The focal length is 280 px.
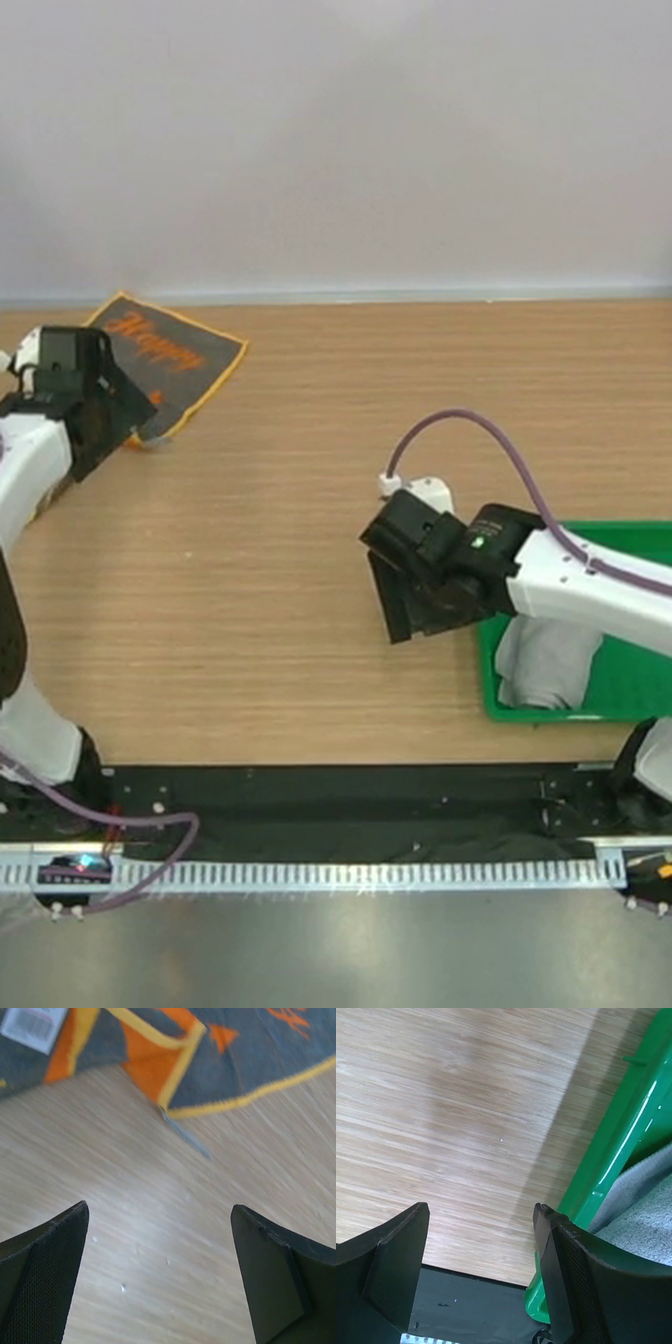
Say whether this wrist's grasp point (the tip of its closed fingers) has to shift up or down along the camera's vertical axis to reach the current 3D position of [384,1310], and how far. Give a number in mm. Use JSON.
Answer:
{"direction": "down", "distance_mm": 24}

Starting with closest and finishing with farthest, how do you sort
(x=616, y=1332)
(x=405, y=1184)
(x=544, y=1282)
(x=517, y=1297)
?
(x=616, y=1332), (x=544, y=1282), (x=405, y=1184), (x=517, y=1297)

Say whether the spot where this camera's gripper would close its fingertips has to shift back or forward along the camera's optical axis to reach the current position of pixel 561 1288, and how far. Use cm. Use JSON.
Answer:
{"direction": "back", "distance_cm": 5.1}

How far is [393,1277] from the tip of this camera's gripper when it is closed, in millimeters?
65

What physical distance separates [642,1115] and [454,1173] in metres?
0.140

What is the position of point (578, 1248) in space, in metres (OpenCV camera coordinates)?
(0.022, 0.022, 0.085)

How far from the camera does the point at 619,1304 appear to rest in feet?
0.191

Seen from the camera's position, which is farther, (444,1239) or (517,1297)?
(517,1297)

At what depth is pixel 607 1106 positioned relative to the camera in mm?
207

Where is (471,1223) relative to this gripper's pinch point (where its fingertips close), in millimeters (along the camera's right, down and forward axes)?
(-17, 25, 101)

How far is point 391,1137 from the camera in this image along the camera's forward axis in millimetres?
209

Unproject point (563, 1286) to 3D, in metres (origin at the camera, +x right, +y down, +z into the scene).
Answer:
(0.020, 0.038, 0.095)

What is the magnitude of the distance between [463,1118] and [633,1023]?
0.129 m

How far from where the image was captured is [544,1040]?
0.184 metres

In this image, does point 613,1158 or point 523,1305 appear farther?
point 523,1305

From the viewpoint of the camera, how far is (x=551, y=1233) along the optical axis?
0.364 ft

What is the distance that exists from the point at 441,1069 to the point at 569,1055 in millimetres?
89

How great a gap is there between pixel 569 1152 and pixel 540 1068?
0.069 m

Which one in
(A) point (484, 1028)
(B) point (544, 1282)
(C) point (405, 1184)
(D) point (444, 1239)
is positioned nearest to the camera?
(B) point (544, 1282)

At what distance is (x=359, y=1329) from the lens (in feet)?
0.231

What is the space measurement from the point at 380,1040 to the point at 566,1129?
14.7 centimetres

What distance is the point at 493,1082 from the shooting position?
195mm

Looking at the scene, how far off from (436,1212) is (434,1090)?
10.7 centimetres

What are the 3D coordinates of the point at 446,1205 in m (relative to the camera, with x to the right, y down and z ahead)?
(-0.051, 0.026, 0.240)

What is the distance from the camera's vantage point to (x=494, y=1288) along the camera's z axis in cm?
28.6

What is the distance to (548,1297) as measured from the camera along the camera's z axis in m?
0.118

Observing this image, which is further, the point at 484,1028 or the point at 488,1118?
the point at 488,1118
